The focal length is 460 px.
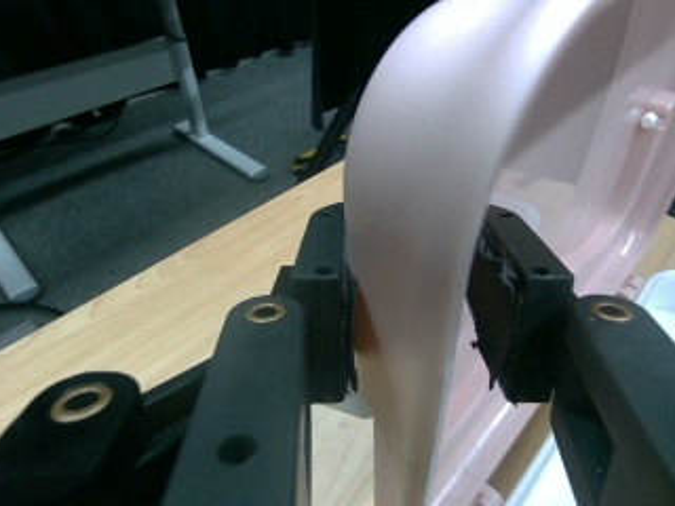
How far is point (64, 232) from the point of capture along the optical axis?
1463 mm

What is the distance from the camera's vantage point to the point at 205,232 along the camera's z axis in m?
1.44

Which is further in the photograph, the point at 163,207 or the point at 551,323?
the point at 163,207

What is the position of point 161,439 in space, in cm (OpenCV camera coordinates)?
(-2.4, 2.6, 6.5)

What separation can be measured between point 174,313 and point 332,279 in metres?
0.34

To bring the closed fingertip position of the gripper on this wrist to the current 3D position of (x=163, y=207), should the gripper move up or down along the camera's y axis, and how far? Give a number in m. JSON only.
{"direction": "up", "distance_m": 0.142}

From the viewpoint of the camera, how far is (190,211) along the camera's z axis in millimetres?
1519

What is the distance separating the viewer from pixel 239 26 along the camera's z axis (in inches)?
87.36

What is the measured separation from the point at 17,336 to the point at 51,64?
1.06 metres

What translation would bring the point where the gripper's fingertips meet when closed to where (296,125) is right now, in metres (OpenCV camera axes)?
(-0.180, -0.523, 1.812)

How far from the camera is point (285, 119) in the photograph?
1960 millimetres

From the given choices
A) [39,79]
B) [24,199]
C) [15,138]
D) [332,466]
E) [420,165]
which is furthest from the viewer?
[15,138]

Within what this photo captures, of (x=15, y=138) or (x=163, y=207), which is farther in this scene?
(x=15, y=138)

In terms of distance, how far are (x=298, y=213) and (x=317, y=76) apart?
113.5cm

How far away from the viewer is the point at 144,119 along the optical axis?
197.1 centimetres

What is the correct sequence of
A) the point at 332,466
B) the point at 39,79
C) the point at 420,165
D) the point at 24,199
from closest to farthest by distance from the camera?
1. the point at 420,165
2. the point at 332,466
3. the point at 39,79
4. the point at 24,199

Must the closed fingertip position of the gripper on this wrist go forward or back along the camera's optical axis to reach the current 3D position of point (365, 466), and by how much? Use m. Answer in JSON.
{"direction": "forward", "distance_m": 0.185}

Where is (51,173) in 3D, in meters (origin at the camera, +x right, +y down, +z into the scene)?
(-0.992, -0.276, 1.689)

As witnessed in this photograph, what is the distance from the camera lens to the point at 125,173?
1.68 m

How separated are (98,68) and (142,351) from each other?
1.40 m

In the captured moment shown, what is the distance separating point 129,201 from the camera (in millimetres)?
1570

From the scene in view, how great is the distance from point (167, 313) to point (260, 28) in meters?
2.26

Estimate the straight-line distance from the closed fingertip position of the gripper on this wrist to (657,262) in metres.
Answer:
0.42

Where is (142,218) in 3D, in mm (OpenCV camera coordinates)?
(-612, -110, 1508)

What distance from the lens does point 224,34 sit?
7.183 feet

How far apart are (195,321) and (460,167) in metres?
0.35

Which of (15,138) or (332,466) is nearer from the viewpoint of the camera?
(332,466)
